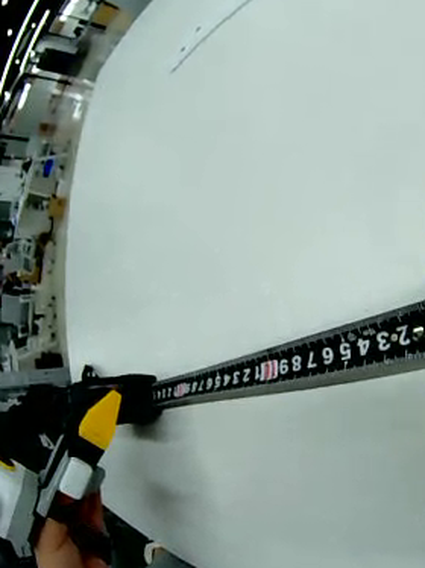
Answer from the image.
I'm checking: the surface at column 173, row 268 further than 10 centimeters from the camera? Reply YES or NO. YES.
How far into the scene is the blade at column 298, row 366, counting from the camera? 16.3 centimeters.
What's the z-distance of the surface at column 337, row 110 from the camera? 15.8 centimeters.
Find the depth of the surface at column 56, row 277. 398.6 centimeters.
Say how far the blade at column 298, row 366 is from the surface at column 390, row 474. 7.6 centimeters.
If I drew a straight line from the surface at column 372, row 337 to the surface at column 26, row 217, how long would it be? 508.9 centimeters.
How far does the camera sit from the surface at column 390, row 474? 11.6 centimeters.
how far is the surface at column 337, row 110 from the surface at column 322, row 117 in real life 1.1 centimeters.
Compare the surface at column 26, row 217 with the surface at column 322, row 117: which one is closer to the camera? The surface at column 322, row 117.
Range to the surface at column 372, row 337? 13.1 centimeters.
